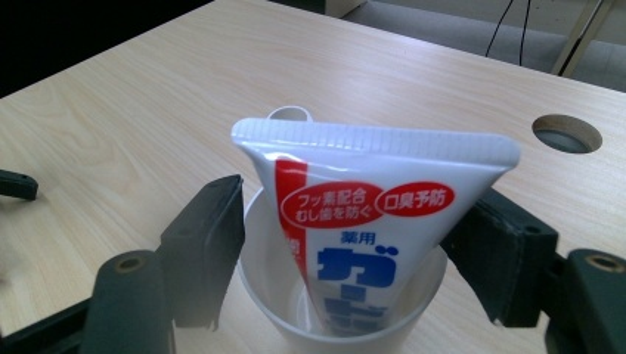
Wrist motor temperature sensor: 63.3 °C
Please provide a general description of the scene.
A white tube with Japanese lettering stands in a white cup on a light-coloured desk. Dark gripper fingers are positioned on either side of the cup, and a round hole is visible in the desk to the right.
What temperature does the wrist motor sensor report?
The wrist motor sensor reports a temperature of 63.3 °C.
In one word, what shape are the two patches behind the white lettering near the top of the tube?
Oval
Which has the lower depth value, the spot at 482,25 or the toothpaste tube at 362,221?
toothpaste tube at 362,221
the spot at 185,143 further than 30 inches from cam
Yes or no?
No.
Depth estimate for the spot at 502,56, please. Give it in inches. Round it. Digits only.
54
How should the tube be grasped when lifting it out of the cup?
It should be gripped gently near its flat upper end so that the contents are not squeezed out.
